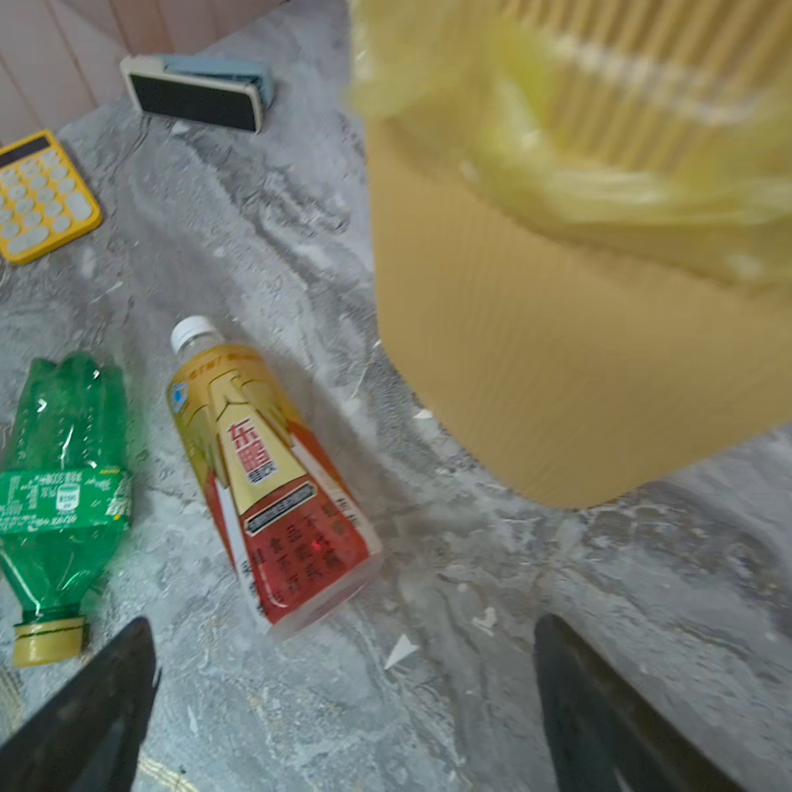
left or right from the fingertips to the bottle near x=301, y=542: Left
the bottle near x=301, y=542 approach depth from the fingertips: 87 mm
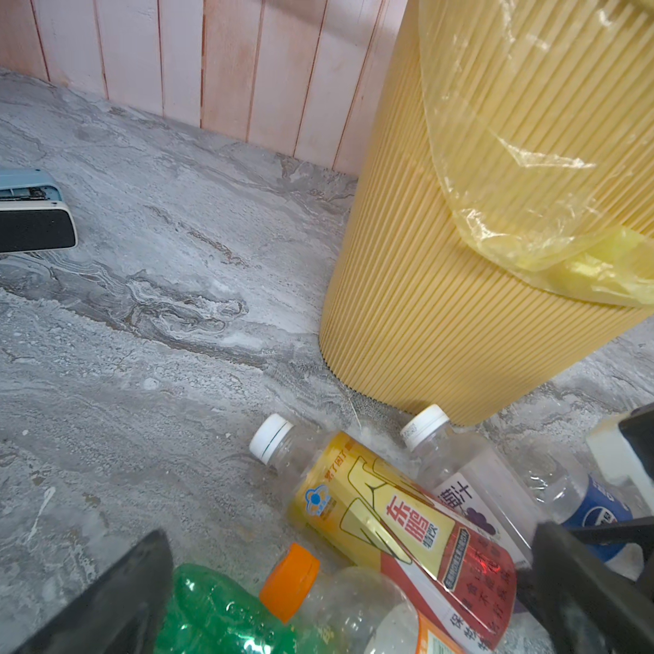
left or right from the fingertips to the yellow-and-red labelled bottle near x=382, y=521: Right
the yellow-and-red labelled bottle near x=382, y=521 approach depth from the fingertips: 88 mm
